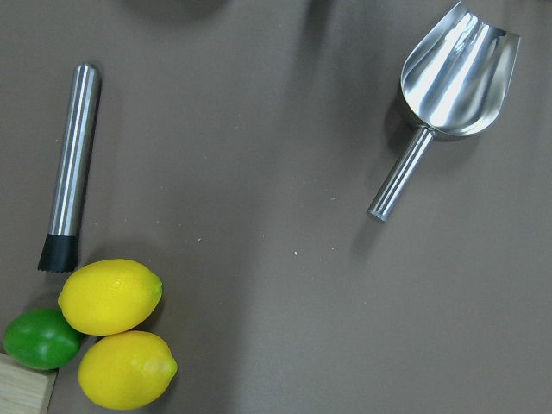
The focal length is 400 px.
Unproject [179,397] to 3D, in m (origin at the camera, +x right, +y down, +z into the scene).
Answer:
(-0.096, 0.188, 0.391)

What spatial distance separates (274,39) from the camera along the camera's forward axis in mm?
408

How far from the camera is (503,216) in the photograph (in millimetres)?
391

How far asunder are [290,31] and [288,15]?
17 mm

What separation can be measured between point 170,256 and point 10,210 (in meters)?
0.172

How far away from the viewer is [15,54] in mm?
415

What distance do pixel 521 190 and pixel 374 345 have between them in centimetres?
21.0

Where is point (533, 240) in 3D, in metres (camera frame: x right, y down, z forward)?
(0.251, 0.034, 0.389)

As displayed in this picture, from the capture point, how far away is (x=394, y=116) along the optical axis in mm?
400

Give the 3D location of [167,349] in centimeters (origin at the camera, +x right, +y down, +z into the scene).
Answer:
(-9.9, 13.1, 36.2)

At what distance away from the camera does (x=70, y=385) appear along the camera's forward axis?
0.395 m

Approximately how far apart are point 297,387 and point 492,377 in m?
0.188

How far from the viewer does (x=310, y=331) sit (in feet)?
1.283

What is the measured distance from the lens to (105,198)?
1.326 ft

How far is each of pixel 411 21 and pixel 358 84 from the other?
0.279ft

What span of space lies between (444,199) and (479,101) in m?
0.097

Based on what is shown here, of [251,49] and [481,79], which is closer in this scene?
[481,79]

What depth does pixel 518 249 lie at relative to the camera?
389 millimetres

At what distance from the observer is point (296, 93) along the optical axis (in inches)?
15.90
